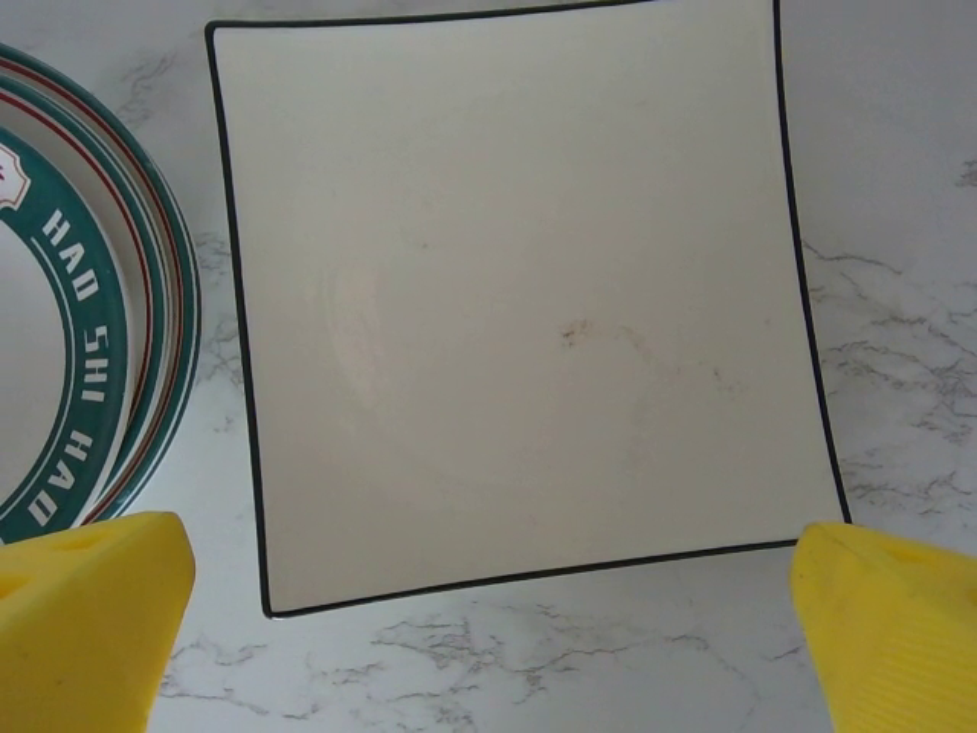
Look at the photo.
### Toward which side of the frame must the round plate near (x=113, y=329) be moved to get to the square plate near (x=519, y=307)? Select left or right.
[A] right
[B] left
[A] right

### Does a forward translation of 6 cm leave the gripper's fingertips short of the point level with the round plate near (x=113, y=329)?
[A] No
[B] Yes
[B] Yes

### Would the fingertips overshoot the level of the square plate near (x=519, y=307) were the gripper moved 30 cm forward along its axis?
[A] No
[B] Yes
[B] Yes

